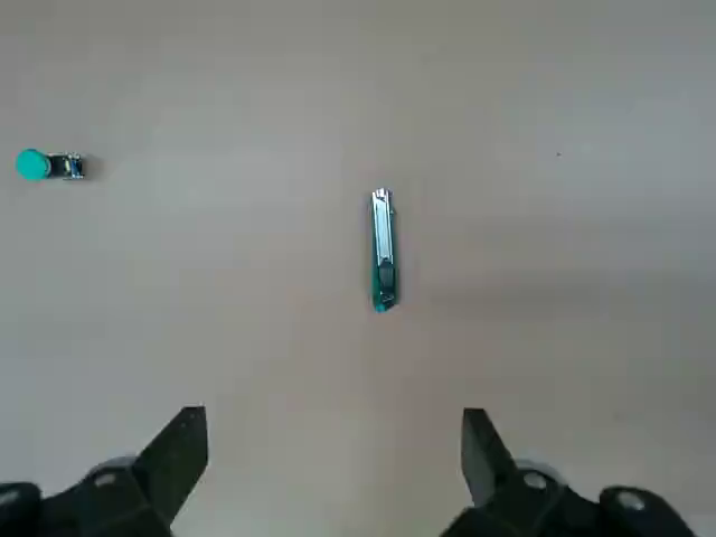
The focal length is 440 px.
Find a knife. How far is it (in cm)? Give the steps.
Position in the image: (382, 247)
Edge pixels: (384, 188), (384, 311)
Size in pixels = 311 - 188 = 123 px
True size ≈ 17.3 cm
Distance = focal length * true size / size in pixels = 440 * 17.3 / 123 = 61.9 cm
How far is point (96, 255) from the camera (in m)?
0.635
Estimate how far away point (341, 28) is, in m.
0.569
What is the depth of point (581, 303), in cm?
61.8
